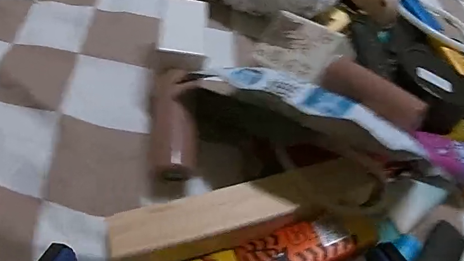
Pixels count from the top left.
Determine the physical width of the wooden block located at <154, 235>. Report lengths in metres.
0.019 metres
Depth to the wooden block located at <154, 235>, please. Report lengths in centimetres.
10.7 centimetres
